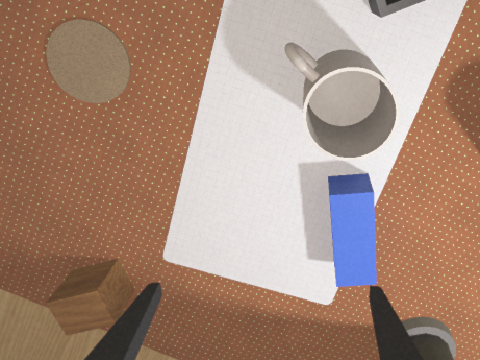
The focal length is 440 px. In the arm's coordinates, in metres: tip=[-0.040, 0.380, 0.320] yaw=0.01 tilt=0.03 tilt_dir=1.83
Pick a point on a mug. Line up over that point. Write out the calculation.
Mug: pixel (346, 103)
Where the gripper would land: (295, 63)
Gap right in the image ≈ 0.054 m
Gap up in the image ≈ -0.042 m
Image right, in the arm's axes = (cos(yaw), sin(yaw)) = (cos(0.01), sin(0.01)) = (1.000, 0.010)
Image up, in the arm's axes = (-sin(yaw), cos(yaw)) = (-0.010, 1.000)
Move = gap right × image right + gap up × image up = 0.054 × (1.000, 0.010) + (-0.042) × (-0.010, 1.000) = (0.054, -0.041) m
Goal = tip + move = (-0.040, 0.380) + (0.054, -0.041) = (0.014, 0.339) m
Length of the move = √(0.054² + (-0.041)²) = 0.068 m
Lined up before the move (within 0.02 m)? 0.068 ≥ 0.02, so no
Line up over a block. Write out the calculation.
Block: pixel (353, 228)
Where the gripper would land: (295, 63)
Gap right in the image ≈ 0.065 m
Gap up in the image ≈ -0.169 m
Image right, in the arm's axes = (cos(yaw), sin(yaw)) = (cos(0.01), sin(0.01)) = (1.000, 0.010)
Image up, in the arm's axes = (-sin(yaw), cos(yaw)) = (-0.010, 1.000)
Move = gap right × image right + gap up × image up = 0.065 × (1.000, 0.010) + (-0.169) × (-0.010, 1.000) = (0.067, -0.168) m
Goal = tip + move = (-0.040, 0.380) + (0.067, -0.168) = (0.027, 0.212) m
Length of the move = √(0.067² + (-0.168)²) = 0.181 m
Lined up before the move (within 0.02 m)? 0.181 ≥ 0.02, so no
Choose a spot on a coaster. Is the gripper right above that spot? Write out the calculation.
Coaster: pixel (89, 60)
Where the gripper would land: (295, 63)
Gap right in the image ≈ -0.215 m
Gap up in the image ≈ -0.002 m
Image right, in the arm's axes = (cos(yaw), sin(yaw)) = (cos(0.01), sin(0.01)) = (1.000, 0.010)
Image up, in the arm's axes = (-sin(yaw), cos(yaw)) = (-0.010, 1.000)
Move = gap right × image right + gap up × image up = -0.215 × (1.000, 0.010) + (-0.002) × (-0.010, 1.000) = (-0.215, -0.004) m
Goal = tip + move = (-0.040, 0.380) + (-0.215, -0.004) = (-0.255, 0.376) m
Length of the move = √((-0.215)² + (-0.004)²) = 0.215 m
Lined up (within 0.02 m)? 0.215 ≥ 0.02, so no
